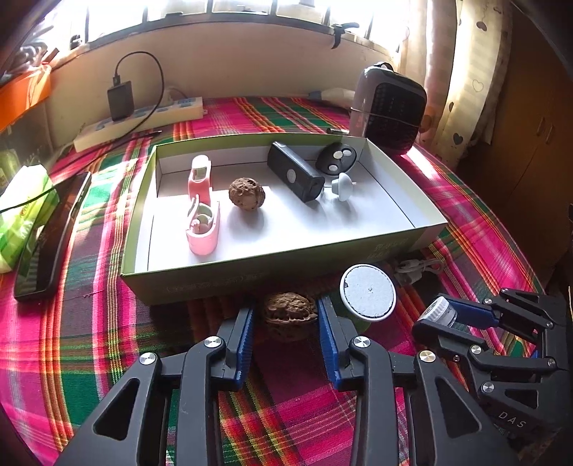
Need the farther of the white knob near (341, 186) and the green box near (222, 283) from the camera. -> The white knob
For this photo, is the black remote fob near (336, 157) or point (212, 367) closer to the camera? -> Point (212, 367)
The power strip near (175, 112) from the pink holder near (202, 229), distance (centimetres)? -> Around 27.6 centimetres
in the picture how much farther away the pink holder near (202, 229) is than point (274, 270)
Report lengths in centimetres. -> Around 2.2 centimetres
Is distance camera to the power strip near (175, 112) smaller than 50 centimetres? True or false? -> True
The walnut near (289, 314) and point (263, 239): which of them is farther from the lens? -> Point (263, 239)
